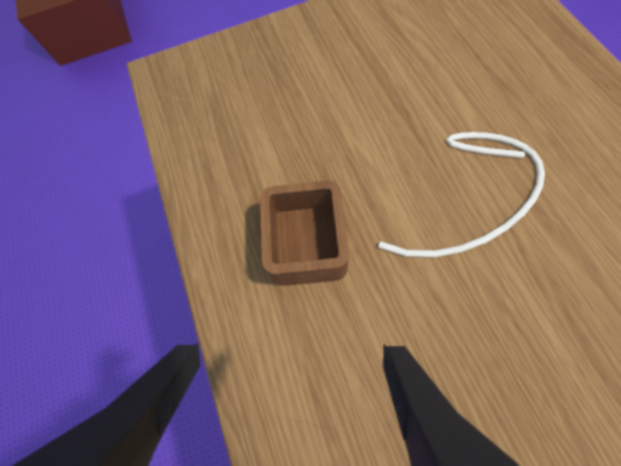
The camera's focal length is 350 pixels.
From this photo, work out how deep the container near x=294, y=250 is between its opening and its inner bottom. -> about 4.1 cm
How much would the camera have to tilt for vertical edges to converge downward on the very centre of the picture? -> about 21 degrees
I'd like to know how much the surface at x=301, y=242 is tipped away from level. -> about 0 degrees
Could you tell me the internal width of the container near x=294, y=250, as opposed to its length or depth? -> about 6.0 cm
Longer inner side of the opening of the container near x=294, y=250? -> about 6.9 cm
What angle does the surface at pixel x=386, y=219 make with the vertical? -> about 90 degrees
